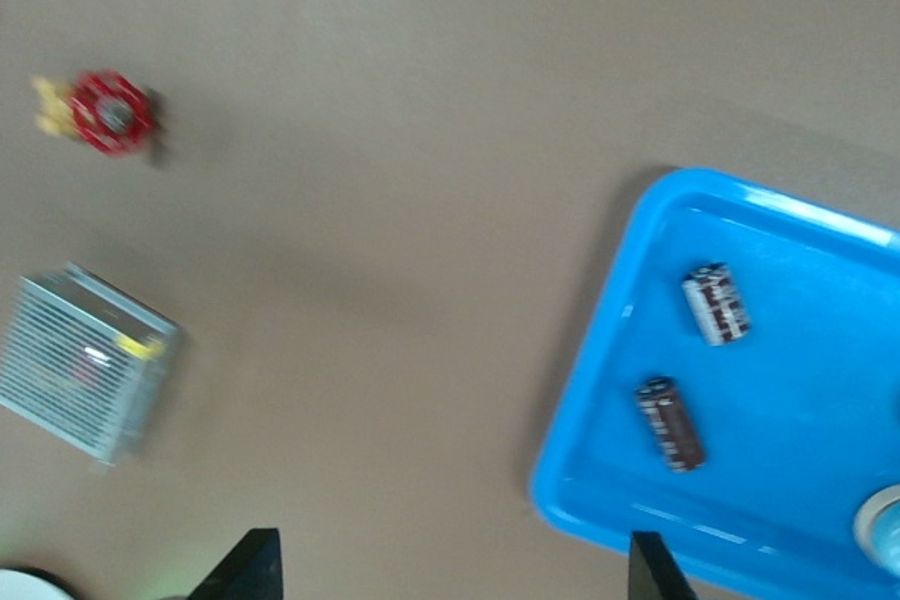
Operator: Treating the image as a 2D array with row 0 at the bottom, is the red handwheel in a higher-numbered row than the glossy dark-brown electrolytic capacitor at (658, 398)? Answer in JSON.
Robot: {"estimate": "yes"}
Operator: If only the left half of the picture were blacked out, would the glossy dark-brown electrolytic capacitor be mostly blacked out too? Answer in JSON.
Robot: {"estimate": "no"}
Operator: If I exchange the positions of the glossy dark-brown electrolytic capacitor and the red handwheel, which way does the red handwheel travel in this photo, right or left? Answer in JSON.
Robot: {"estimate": "right"}
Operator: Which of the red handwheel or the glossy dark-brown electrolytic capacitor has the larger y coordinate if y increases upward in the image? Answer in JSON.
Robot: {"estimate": "the red handwheel"}
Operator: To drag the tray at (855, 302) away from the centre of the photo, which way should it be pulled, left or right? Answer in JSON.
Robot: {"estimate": "right"}
